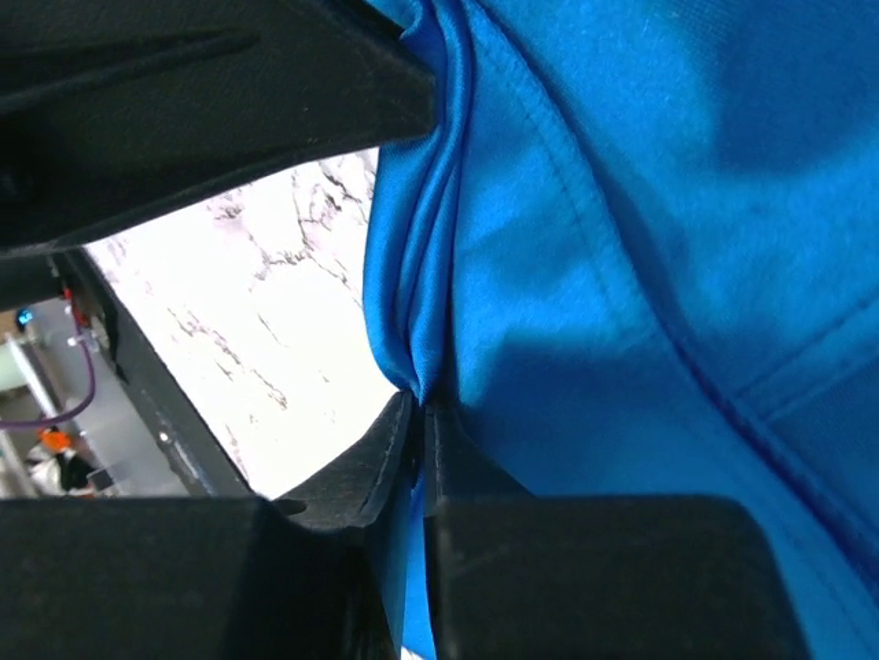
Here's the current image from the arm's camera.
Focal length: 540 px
**Is the cloth at <624, 248> leftward or rightward of the gripper? Tell me briefly.**
The lateral correction needed for the cloth at <624, 248> is to the right.

